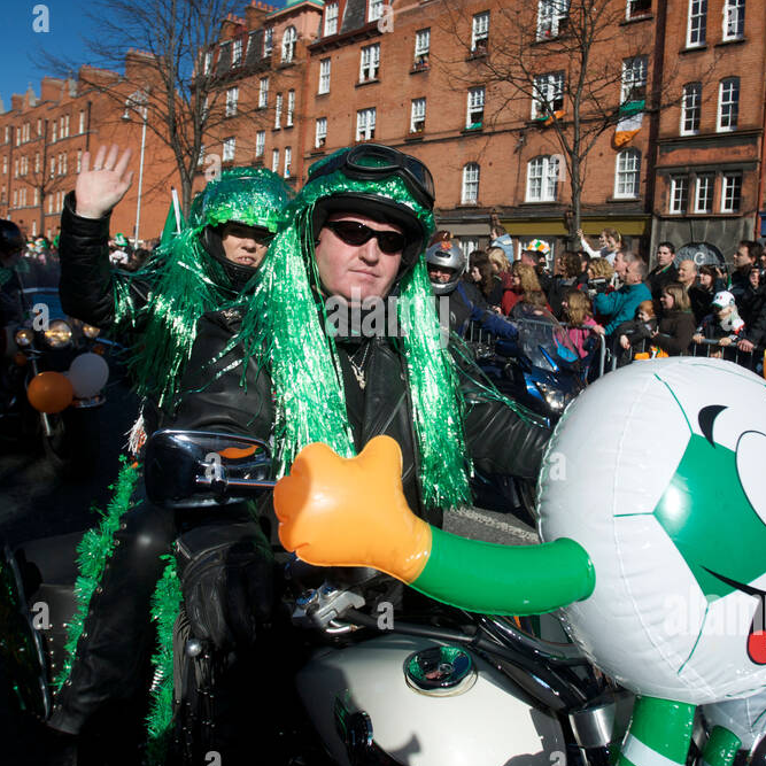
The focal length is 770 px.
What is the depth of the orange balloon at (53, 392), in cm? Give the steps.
Edge pixels: (26, 392), (74, 392)
Physical size ≈ 25.4 cm
Size in pixels = 74 − 26 = 48 px
Distance from the camera = focal length × physical size ÷ size in pixels = 770 × 25.4 ÷ 48 = 407.5 cm
